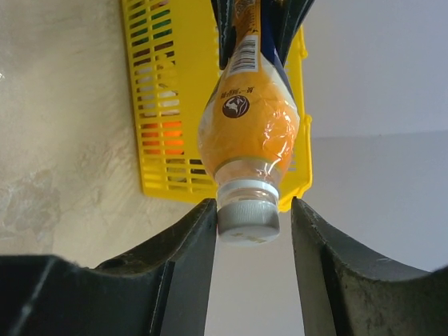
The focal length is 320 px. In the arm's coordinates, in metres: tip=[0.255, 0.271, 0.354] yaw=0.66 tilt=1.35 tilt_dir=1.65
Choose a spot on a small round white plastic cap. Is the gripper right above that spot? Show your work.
Small round white plastic cap: at (248, 223)
Where the gripper would land: (253, 205)
Gap right in the picture ≈ -0.011 m
Gap up in the picture ≈ -0.008 m
Picture right, in the arm's axes = (cos(yaw), sin(yaw)) = (cos(0.66), sin(0.66)) = (0.790, 0.613)
Picture up, in the arm's axes = (-sin(yaw), cos(yaw)) = (-0.613, 0.790)
Move = gap right × picture right + gap up × picture up = -0.011 × (0.790, 0.613) + (-0.008) × (-0.613, 0.790) = (-0.004, -0.013) m
New position = tip + move = (0.255, 0.271) + (-0.004, -0.013) = (0.251, 0.258) m
Length of the move = √((-0.004)² + (-0.013)²) = 0.014 m
Lined up (within 0.02 m)? 0.014 < 0.02, so yes
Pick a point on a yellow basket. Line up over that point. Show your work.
Yellow basket: at (168, 17)
Where the gripper would land: (253, 205)
Gap right in the picture ≈ 0.228 m, after correcting for the viewing angle (in raw pixels, the point is left of the landing spot)
Gap up in the picture ≈ 0.270 m
Picture right, in the arm's axes = (cos(yaw), sin(yaw)) = (cos(0.66), sin(0.66)) = (0.790, 0.613)
Picture up, in the arm's axes = (-sin(yaw), cos(yaw)) = (-0.613, 0.790)
Move = gap right × picture right + gap up × picture up = 0.228 × (0.790, 0.613) + 0.270 × (-0.613, 0.790) = (0.015, 0.353) m
New position = tip + move = (0.255, 0.271) + (0.015, 0.353) = (0.270, 0.624) m
Length of the move = √(0.015² + 0.353²) = 0.353 m
Lined up to begin with (within 0.02 m)? 0.353 ≥ 0.02, so no
